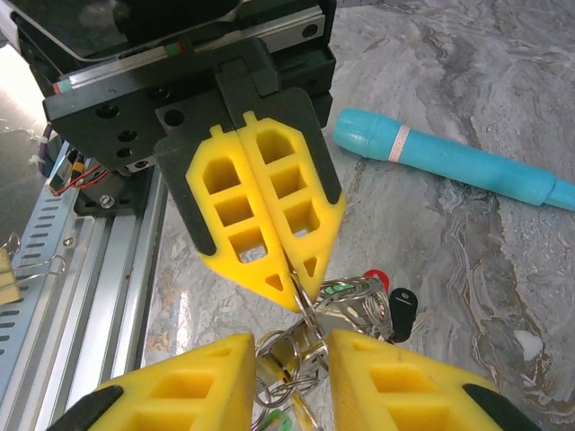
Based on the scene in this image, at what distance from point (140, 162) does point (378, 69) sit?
397 millimetres

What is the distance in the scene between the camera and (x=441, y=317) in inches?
10.70

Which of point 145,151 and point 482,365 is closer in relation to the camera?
point 145,151

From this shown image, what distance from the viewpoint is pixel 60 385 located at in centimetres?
26.1

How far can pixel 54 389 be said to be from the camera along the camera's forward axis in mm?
260

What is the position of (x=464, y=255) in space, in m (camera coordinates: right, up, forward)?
(0.151, -0.034, 0.300)

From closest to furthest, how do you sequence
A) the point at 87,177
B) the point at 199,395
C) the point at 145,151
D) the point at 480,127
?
the point at 199,395 → the point at 145,151 → the point at 87,177 → the point at 480,127

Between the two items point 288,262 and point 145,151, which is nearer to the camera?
point 288,262

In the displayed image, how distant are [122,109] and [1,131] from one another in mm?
445

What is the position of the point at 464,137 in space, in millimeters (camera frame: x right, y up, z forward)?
(190, 85, 377)

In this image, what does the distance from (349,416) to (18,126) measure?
0.527m

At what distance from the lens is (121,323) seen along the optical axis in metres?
0.287

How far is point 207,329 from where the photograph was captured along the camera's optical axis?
0.909 ft

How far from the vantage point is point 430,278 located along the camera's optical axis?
0.952 ft

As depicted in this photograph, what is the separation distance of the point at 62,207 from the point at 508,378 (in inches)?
16.53

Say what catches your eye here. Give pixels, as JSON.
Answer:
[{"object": "red tag", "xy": [375, 277]}, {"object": "green tag", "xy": [336, 289]}]

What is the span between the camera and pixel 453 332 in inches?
10.42

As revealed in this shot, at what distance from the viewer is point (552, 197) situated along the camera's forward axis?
30.3cm
